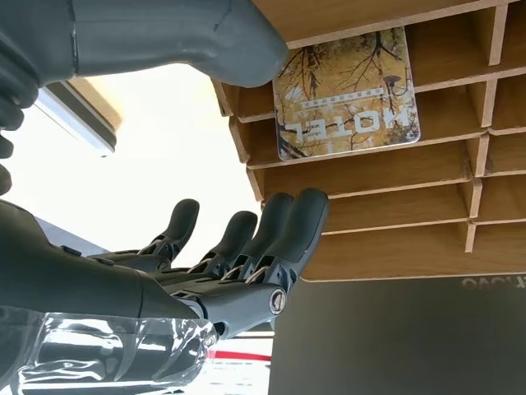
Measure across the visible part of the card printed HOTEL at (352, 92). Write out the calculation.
True size ≈ 5.3 cm
Edge pixels: (274, 106), (411, 83)
Size in pixels = √((411 − 274)² + (106 − 83)²) = 139 px
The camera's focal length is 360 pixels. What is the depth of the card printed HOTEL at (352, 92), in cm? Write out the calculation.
Distance from the camera = focal length × true size / size in pixels = 360 × 5.3 / 139 = 13.7 cm
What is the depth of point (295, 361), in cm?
26.5
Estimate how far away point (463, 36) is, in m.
0.139
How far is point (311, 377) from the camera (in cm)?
25.4
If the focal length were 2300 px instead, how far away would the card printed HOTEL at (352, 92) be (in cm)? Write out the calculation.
Distance from the camera = focal length × true size / size in pixels = 2300 × 5.3 / 139 = 87.7 cm
